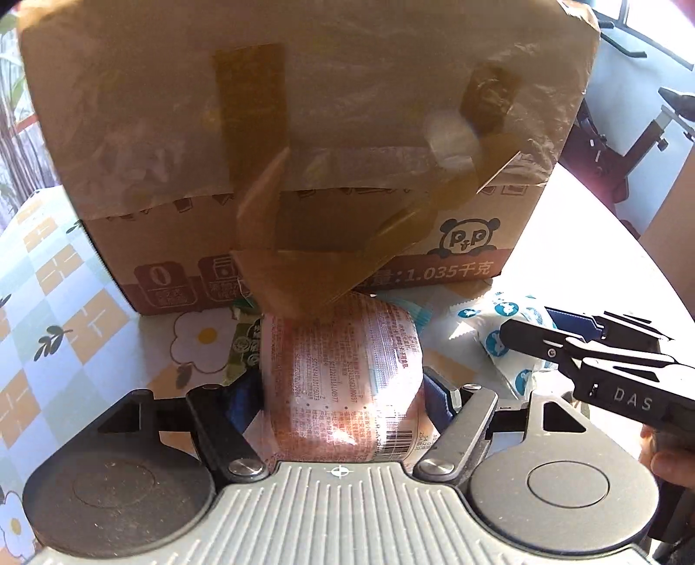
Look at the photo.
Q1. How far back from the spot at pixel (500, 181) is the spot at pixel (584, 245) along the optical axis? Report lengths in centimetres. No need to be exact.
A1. 12

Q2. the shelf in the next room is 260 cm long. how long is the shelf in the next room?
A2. 260 cm long

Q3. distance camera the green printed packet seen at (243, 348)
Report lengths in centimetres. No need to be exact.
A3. 20

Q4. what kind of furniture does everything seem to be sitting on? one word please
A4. table

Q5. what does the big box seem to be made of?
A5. it looks like brown cardboard.

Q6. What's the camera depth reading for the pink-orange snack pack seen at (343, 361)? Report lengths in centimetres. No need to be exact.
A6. 13

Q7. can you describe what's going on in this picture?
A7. a gripper is closing around a pinkish packet covered in small print, right in front of an open carton with loose tape hanging off it. a second gripper marked das is reaching in from the right near a white and blue packet, with a hand behind it. there's what looks like an exercise bike in the background.

